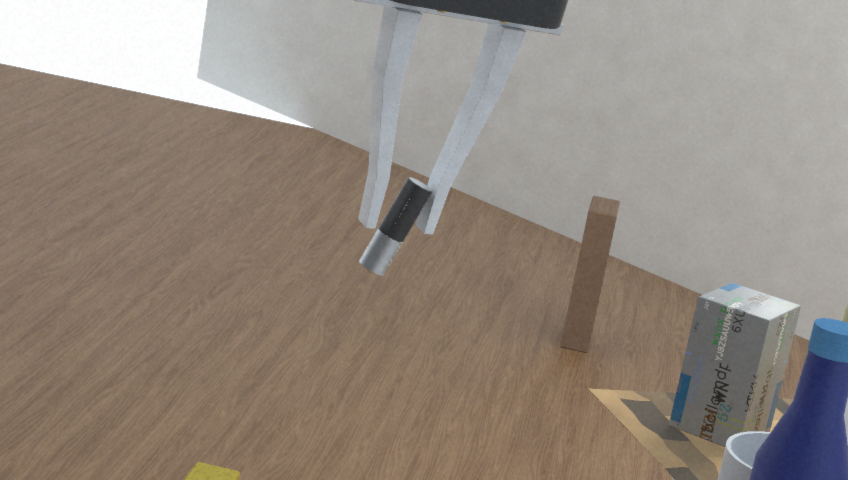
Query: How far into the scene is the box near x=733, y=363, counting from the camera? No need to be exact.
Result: 1.4 m
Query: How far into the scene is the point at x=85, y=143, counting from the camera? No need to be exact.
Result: 5.2 m
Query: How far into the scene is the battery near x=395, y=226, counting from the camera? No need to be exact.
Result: 0.8 m
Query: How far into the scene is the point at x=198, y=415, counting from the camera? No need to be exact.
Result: 3.4 m
